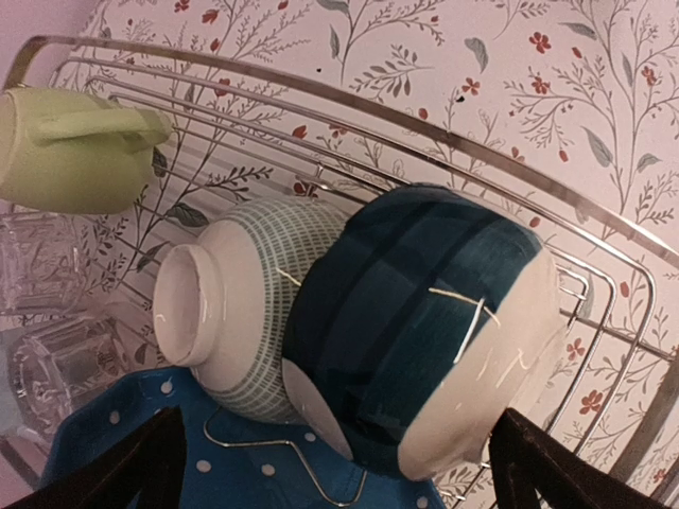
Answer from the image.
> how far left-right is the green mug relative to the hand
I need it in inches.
5.5 in left.
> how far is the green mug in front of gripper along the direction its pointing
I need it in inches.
3.9 in.
